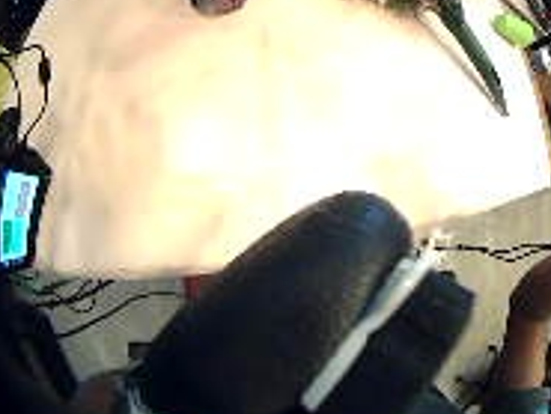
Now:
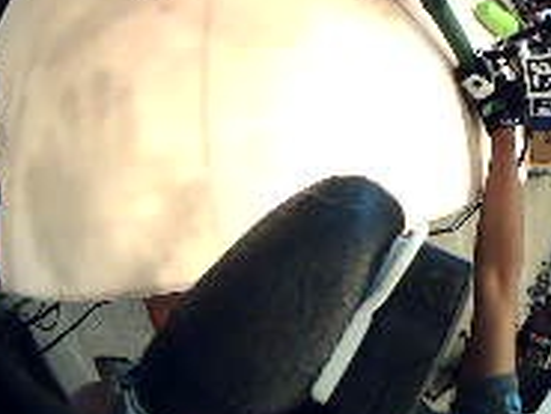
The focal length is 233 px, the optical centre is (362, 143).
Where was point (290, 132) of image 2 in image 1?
[335, 136]
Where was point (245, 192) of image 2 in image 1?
[297, 185]
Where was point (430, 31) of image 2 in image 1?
[452, 48]
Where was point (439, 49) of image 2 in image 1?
[461, 64]
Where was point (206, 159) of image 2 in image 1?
[265, 156]
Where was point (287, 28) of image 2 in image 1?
[328, 49]
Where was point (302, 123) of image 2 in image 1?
[345, 128]
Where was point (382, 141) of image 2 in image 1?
[413, 145]
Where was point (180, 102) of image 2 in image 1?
[241, 109]
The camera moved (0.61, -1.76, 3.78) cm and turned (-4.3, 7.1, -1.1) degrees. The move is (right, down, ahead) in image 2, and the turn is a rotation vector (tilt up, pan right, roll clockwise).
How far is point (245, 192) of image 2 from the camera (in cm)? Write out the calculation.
Match in image 1: (297, 185)
Lens distortion: too large to triangulate
Estimated depth ≈ 17.8 cm
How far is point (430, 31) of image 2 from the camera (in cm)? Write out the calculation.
Match in image 1: (452, 48)
Lens distortion: too large to triangulate
Estimated depth ≈ 35.9 cm
